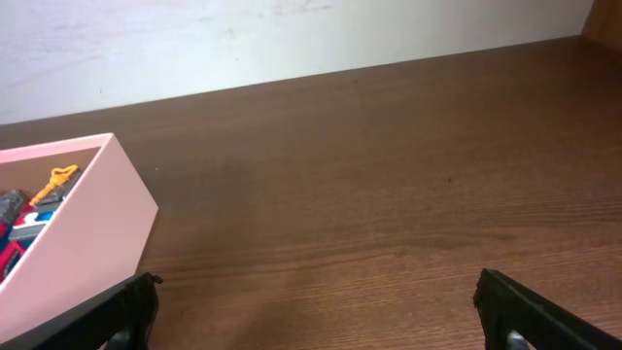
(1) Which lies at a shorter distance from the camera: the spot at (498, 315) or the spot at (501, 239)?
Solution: spot at (498, 315)
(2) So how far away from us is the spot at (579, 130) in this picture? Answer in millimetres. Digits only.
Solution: 374
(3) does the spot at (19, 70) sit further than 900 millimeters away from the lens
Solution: no
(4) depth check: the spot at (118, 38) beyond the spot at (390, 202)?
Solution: yes
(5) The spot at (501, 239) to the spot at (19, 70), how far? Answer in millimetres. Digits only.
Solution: 771
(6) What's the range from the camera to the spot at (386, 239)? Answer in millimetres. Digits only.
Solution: 289
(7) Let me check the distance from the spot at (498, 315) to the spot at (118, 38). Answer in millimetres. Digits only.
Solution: 644
